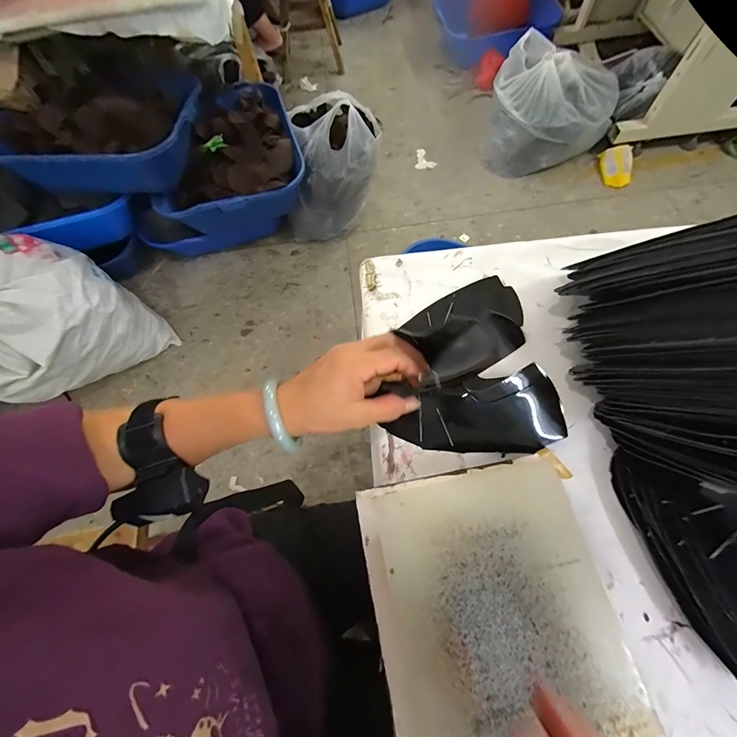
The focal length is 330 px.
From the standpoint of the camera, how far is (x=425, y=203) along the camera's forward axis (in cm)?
136.1

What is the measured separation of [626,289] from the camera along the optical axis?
0.30 m

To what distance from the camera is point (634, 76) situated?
1316 millimetres

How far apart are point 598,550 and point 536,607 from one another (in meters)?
0.10

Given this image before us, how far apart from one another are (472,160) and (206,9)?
3.321 feet

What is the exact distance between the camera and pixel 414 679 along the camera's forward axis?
26.2 cm

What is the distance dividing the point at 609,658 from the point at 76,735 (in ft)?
1.09

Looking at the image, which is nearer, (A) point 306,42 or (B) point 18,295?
(B) point 18,295

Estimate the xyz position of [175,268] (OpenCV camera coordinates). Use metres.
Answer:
(-0.795, -0.412, 1.377)

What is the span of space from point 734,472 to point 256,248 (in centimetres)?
145.1

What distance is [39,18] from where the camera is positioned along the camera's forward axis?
33.66 inches

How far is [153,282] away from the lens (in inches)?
53.75

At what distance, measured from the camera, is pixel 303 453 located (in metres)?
1.06

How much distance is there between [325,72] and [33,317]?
1.83 m

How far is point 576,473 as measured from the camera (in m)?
0.34

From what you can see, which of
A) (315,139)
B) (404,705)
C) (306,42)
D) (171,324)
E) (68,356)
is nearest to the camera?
(404,705)

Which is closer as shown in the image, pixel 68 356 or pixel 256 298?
pixel 68 356

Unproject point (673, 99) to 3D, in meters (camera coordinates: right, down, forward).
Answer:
(1.129, -0.997, 1.237)

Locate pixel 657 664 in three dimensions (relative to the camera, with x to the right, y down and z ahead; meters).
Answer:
(0.243, 0.250, 0.282)

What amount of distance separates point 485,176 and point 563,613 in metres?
1.52

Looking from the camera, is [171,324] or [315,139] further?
[171,324]

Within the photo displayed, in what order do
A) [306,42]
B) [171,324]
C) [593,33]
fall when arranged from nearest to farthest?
[171,324] → [593,33] → [306,42]

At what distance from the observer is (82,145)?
96.7cm
